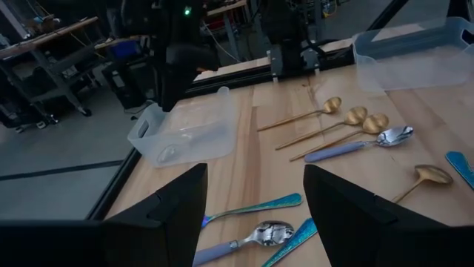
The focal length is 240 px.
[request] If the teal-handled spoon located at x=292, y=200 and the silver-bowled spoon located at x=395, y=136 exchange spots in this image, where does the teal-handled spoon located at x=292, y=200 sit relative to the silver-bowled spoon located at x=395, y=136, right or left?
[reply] right
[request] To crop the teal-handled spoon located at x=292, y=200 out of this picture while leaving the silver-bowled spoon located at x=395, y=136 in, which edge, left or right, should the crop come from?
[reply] left
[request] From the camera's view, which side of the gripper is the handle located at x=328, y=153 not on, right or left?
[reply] left
